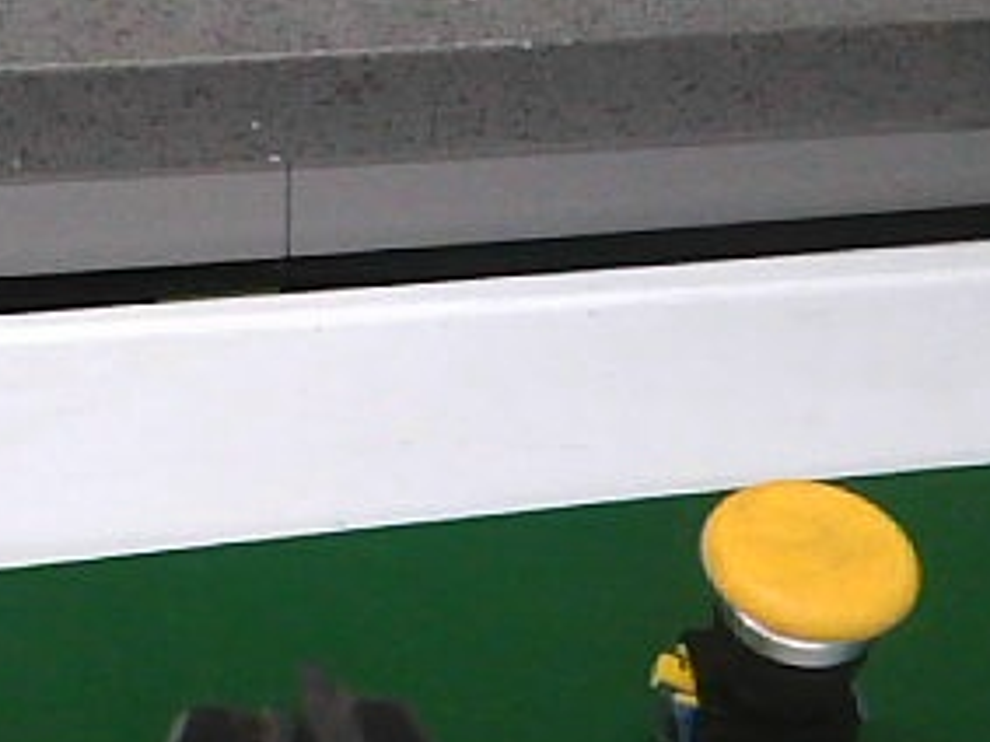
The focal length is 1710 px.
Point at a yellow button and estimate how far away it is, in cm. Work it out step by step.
Position in the image: (806, 554)
Endpoints: (701, 543), (918, 579)
Size in the image = √((918 - 701)² + (579 - 543)²) = 220 px
Actual size ≈ 3.8 cm
Depth = focal length · actual size / size in the image = 1710 · 3.8 / 220 = 29.5 cm
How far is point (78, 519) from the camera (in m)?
0.520
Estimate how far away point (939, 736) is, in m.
0.373
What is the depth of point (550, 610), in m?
0.401
